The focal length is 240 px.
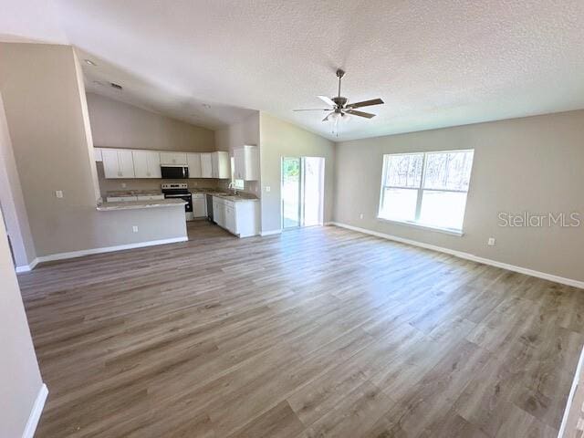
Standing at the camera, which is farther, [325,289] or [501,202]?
[501,202]

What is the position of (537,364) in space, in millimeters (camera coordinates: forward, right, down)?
(2037, 2115, 1257)

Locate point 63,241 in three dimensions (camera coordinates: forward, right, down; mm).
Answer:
(4246, -4114, 402)

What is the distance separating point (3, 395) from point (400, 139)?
6280 mm

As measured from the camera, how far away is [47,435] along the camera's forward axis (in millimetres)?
1445

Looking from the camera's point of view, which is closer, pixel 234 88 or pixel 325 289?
pixel 325 289

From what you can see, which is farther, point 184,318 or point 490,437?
point 184,318

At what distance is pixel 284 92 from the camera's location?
408 centimetres

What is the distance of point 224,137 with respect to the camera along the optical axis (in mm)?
7426

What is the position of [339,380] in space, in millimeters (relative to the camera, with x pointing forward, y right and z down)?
(1865, 379, 1273)

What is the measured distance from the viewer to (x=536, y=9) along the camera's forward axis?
1798 millimetres

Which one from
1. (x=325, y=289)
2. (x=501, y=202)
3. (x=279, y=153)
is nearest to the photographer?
(x=325, y=289)

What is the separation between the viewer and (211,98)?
491cm

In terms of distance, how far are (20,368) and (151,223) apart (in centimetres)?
392

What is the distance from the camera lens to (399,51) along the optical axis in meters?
2.53

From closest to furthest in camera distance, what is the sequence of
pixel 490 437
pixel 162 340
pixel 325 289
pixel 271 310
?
1. pixel 490 437
2. pixel 162 340
3. pixel 271 310
4. pixel 325 289

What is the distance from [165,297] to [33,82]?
13.3 feet

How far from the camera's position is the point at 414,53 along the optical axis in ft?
8.25

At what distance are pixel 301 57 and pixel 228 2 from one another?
1015 mm

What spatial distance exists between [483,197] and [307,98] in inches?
141

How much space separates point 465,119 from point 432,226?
2.10 metres

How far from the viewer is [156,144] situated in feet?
23.6

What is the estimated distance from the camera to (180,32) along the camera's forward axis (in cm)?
282
